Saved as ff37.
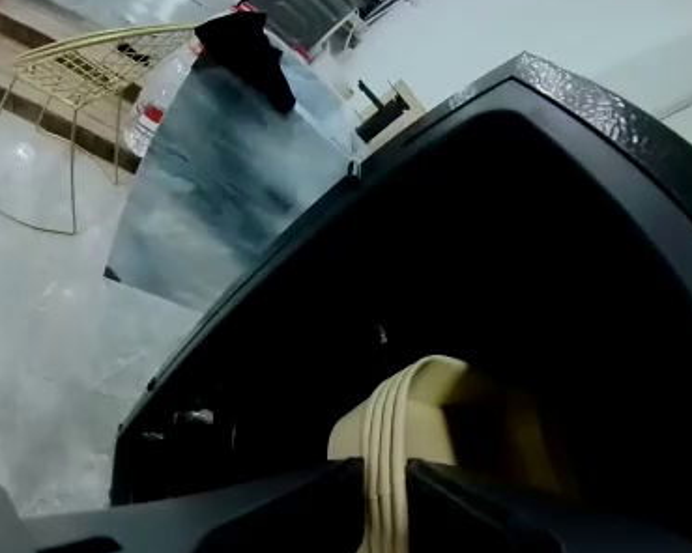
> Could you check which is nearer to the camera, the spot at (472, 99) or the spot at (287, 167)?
The spot at (472, 99)
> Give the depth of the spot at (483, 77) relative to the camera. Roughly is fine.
About 12 cm
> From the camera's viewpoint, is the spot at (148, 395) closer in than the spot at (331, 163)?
Yep
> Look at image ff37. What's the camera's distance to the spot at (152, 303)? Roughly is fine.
About 92 cm
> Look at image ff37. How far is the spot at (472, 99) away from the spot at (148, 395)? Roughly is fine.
About 48 cm
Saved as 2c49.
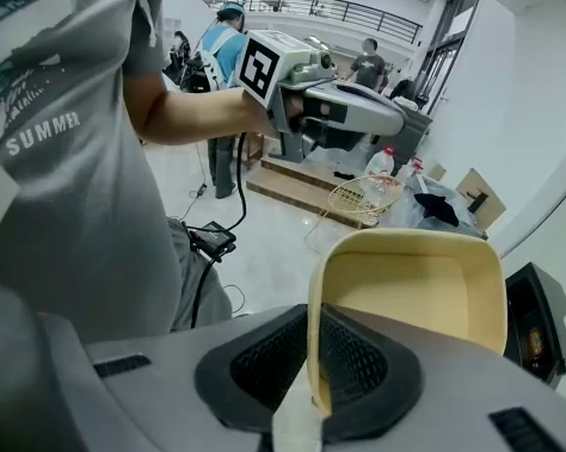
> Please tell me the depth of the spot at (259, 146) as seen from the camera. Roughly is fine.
About 216 cm
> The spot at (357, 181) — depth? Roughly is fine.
About 186 cm
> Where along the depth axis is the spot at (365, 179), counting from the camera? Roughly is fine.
About 165 cm
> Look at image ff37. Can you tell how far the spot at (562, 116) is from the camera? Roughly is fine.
About 8 cm
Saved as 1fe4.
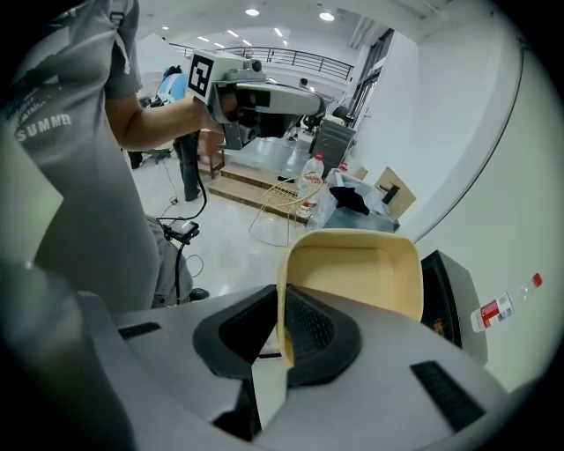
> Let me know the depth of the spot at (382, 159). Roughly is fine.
About 121 cm
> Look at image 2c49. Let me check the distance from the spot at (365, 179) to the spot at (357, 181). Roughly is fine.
About 21 cm
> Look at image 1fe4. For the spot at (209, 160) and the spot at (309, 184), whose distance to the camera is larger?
The spot at (209, 160)
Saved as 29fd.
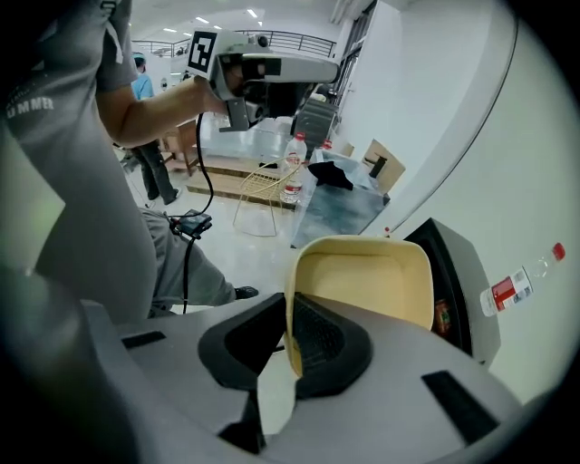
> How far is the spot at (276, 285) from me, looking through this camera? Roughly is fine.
About 109 cm
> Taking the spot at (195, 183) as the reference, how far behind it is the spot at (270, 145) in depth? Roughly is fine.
About 53 cm
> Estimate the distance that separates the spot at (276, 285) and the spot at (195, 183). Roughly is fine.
About 154 cm
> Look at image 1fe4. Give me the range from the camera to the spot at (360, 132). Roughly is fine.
About 199 cm
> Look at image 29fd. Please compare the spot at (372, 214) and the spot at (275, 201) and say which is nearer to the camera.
The spot at (372, 214)
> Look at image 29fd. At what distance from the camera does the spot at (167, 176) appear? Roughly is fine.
About 113 cm
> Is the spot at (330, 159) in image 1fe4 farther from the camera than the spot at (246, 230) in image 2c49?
Yep
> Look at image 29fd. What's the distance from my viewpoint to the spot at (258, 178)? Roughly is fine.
About 163 cm
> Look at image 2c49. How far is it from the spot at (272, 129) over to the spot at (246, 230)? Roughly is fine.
About 137 cm
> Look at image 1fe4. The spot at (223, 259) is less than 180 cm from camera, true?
Yep
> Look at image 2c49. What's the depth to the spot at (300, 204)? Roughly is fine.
About 178 cm
